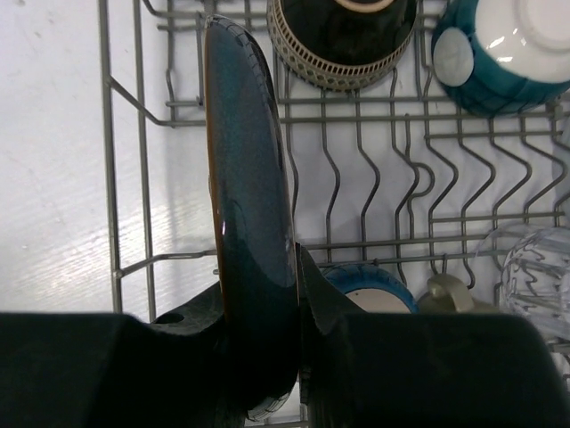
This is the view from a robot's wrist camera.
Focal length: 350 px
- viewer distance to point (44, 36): 26.4 cm.
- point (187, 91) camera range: 27.3 cm.
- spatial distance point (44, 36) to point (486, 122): 36.2 cm.
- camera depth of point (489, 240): 29.6 cm.
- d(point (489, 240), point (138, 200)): 29.0 cm.
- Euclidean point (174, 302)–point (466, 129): 28.1 cm.
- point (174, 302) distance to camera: 27.4 cm.
